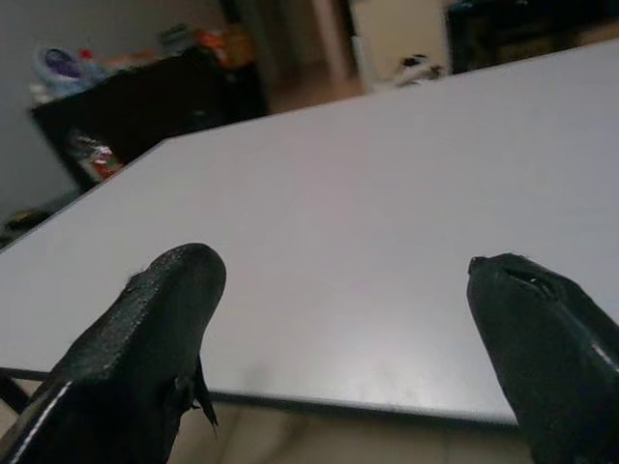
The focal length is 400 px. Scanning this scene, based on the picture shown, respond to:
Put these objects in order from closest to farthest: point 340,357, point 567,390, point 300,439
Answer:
point 567,390, point 340,357, point 300,439

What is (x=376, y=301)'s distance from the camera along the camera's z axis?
29.7 cm

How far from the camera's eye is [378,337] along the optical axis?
0.267 metres

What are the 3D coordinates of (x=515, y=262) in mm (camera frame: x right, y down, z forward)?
(45, 6, 86)

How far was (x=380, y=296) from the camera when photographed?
0.983 feet

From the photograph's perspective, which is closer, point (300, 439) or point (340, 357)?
point (340, 357)

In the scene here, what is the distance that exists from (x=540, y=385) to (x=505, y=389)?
0.041ft

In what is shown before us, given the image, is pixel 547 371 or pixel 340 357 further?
pixel 340 357

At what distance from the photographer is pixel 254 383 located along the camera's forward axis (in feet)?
0.869

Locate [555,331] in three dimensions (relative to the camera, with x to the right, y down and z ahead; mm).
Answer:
(43, 17, 69)

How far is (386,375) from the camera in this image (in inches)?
9.49

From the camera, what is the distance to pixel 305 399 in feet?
0.796

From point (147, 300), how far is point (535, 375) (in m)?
0.073

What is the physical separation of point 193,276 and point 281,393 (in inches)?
7.48

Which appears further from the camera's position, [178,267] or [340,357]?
[340,357]

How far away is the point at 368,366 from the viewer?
0.817ft

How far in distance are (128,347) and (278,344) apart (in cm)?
23.5

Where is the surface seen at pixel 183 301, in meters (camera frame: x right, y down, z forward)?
(-0.025, 0.013, 0.077)

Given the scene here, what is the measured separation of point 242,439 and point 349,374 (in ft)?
2.710

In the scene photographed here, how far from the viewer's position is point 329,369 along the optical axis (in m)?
0.256

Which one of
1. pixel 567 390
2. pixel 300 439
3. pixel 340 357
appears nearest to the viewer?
pixel 567 390

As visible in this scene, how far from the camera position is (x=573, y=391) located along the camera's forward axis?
0.065 metres
